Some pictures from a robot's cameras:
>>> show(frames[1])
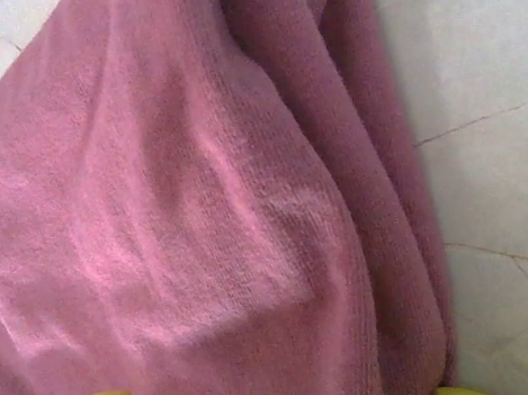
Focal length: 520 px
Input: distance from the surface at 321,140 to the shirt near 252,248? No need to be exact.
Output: 2 cm.
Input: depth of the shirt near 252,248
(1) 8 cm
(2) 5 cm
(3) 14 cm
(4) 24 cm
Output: 1
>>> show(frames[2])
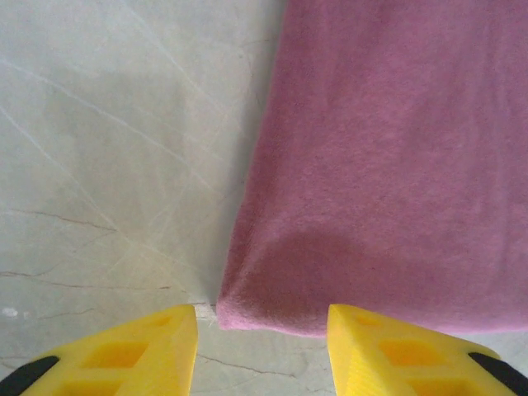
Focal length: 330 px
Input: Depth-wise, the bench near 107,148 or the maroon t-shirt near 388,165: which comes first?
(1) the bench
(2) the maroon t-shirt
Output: 1
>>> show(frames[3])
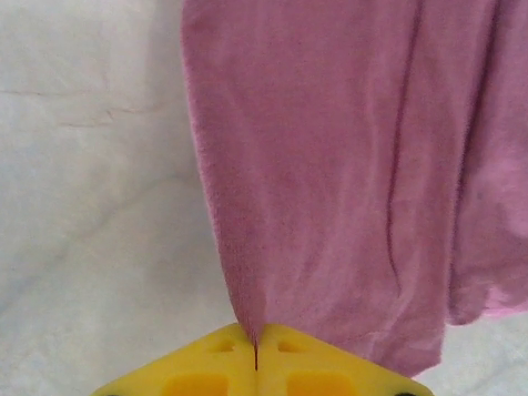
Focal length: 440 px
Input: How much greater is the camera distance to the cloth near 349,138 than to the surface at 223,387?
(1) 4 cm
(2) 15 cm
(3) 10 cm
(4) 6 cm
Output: 4
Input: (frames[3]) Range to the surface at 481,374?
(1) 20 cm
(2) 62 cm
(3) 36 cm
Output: 1
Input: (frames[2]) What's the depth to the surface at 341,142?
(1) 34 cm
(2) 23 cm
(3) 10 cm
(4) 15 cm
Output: 3
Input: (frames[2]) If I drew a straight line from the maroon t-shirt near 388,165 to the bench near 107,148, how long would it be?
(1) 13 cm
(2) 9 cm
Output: 2
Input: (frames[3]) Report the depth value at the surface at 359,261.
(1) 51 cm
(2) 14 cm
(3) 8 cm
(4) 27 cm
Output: 2
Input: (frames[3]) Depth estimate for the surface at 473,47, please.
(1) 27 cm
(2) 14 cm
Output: 2
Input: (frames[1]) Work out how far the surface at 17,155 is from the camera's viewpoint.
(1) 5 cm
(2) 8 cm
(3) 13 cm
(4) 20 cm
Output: 3
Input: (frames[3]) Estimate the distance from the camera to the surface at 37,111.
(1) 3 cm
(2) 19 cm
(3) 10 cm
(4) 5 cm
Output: 3
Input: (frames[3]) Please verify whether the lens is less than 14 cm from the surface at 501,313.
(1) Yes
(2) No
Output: 2
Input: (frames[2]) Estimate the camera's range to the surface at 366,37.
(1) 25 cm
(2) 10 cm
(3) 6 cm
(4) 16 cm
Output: 2
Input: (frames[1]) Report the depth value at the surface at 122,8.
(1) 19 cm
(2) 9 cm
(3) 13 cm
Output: 2
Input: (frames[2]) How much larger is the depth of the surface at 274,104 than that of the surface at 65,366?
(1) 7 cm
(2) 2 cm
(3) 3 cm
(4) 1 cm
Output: 3
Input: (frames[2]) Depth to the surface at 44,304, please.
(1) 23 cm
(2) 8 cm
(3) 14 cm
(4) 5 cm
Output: 2
